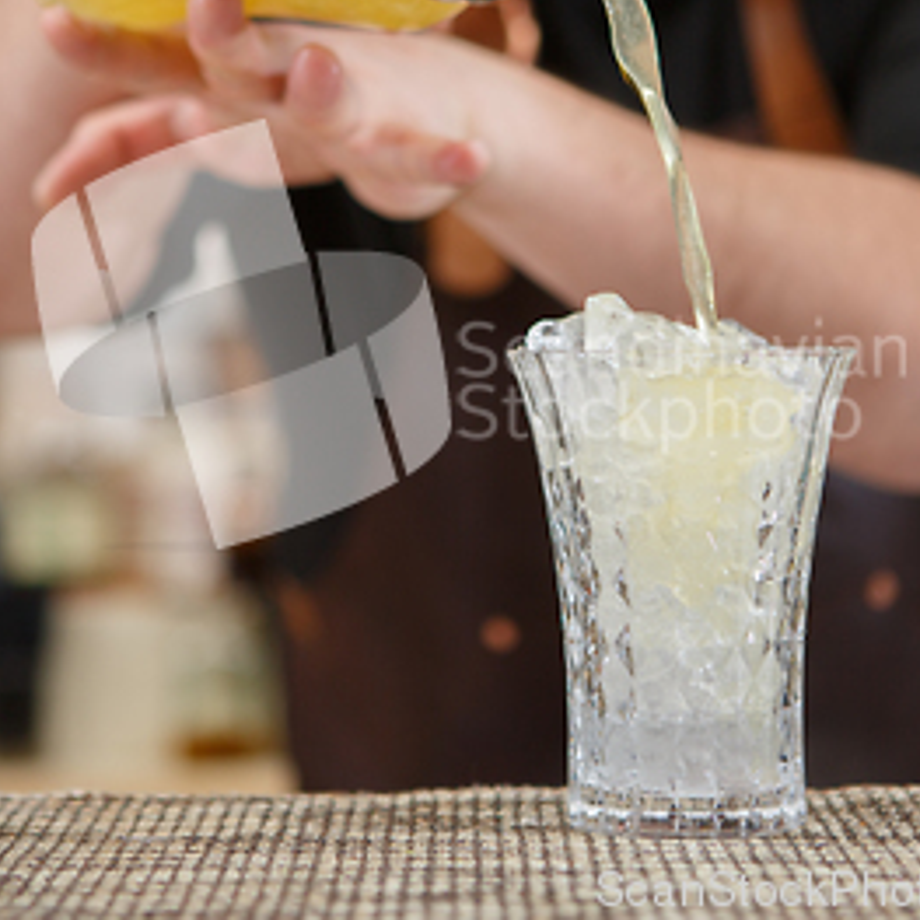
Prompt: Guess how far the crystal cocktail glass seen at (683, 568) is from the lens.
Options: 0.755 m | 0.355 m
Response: 0.755 m

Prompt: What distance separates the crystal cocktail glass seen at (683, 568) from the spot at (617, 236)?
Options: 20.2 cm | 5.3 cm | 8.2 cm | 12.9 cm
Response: 20.2 cm

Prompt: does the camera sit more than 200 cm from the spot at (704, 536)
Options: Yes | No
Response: No

